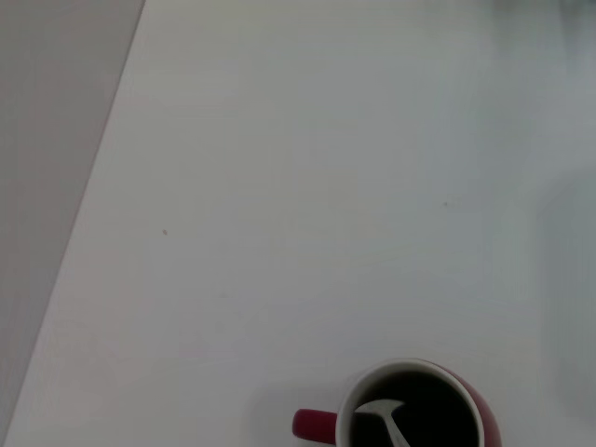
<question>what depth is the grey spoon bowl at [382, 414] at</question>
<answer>about 34.8 centimetres</answer>
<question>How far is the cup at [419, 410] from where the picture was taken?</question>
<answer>about 35.9 centimetres</answer>
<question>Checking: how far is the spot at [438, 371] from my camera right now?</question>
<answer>about 31.9 centimetres</answer>
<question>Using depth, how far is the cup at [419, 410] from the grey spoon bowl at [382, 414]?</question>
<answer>about 2.7 centimetres</answer>
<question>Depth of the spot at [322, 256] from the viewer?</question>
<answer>about 46.8 centimetres</answer>
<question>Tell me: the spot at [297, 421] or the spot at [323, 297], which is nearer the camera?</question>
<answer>the spot at [297, 421]</answer>
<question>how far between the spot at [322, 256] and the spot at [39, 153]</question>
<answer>about 27.8 centimetres</answer>
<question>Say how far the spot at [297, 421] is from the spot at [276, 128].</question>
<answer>about 28.1 centimetres</answer>
